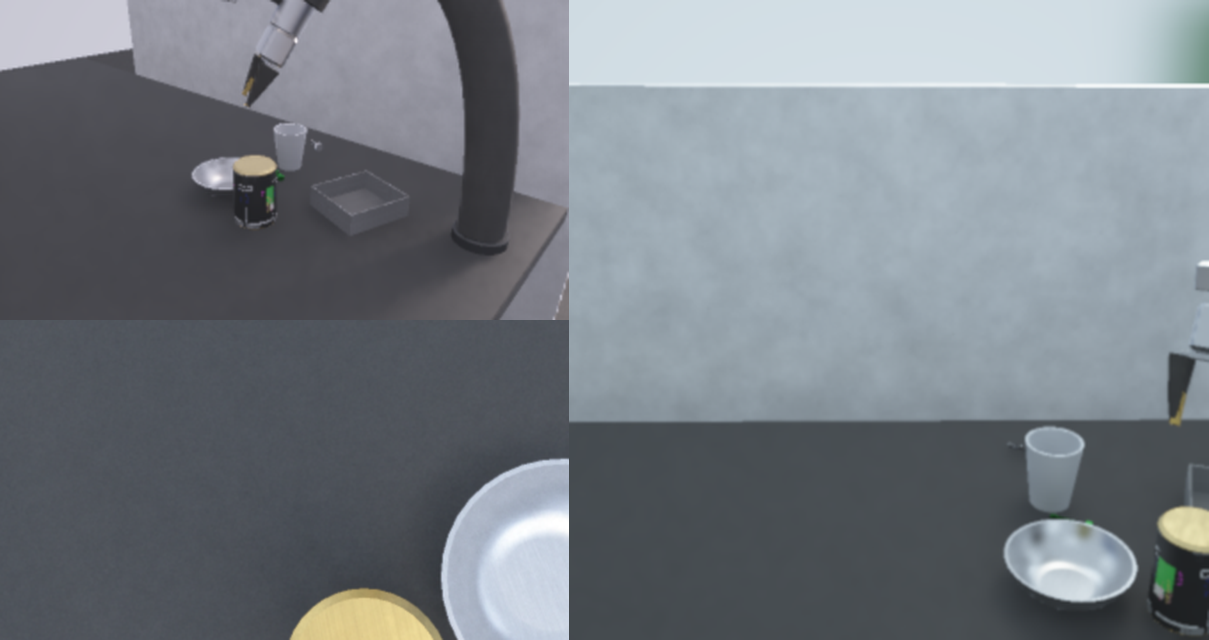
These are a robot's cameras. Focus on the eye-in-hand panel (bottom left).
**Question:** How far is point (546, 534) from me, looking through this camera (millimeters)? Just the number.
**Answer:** 348

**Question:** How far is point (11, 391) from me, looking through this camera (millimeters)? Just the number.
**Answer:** 416

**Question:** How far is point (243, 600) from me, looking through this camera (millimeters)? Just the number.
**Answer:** 366

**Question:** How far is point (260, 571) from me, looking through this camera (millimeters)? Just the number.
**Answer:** 368

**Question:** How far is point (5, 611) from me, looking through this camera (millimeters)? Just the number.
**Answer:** 384

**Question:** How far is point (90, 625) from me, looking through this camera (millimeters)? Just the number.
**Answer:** 375

